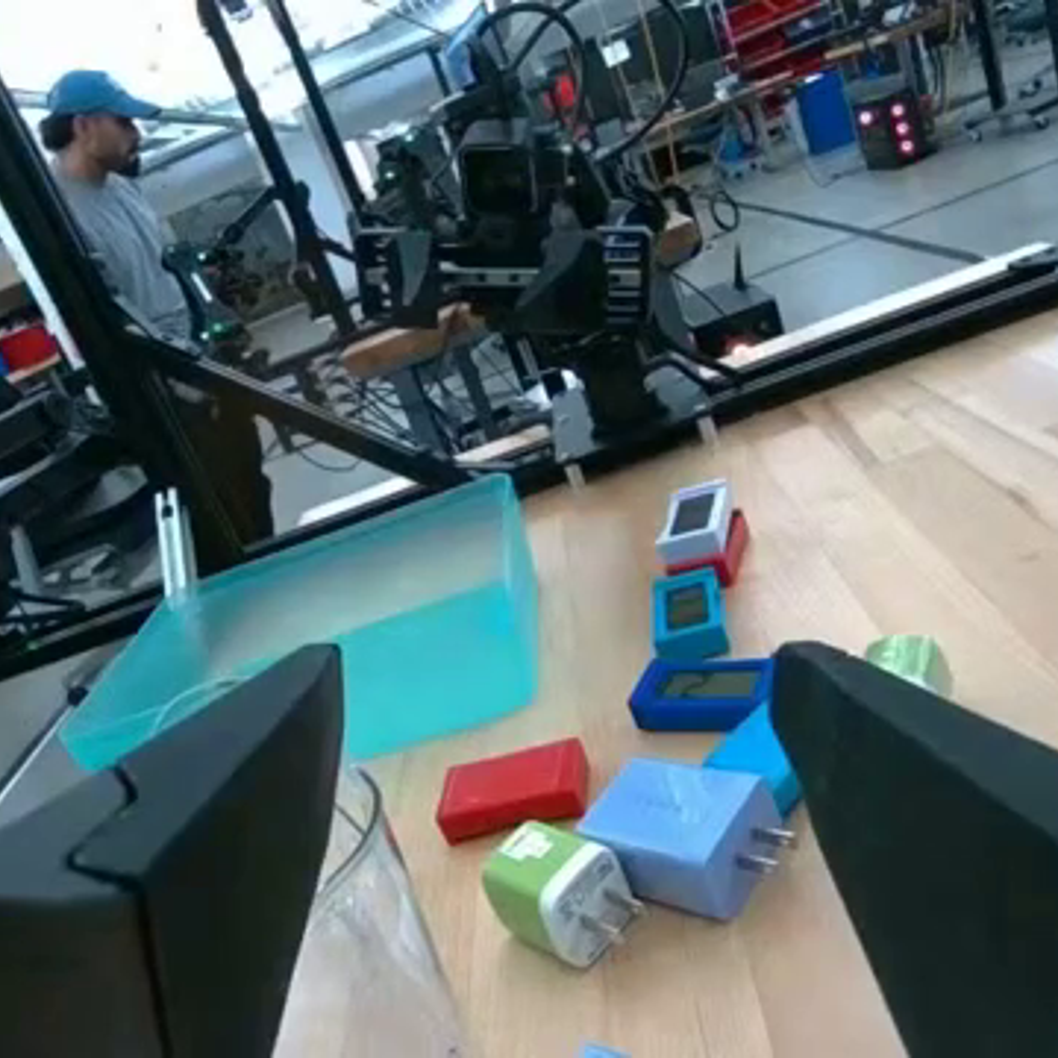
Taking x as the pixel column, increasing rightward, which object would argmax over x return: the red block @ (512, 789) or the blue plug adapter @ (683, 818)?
The blue plug adapter.
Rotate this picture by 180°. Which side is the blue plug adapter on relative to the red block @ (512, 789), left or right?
Left.
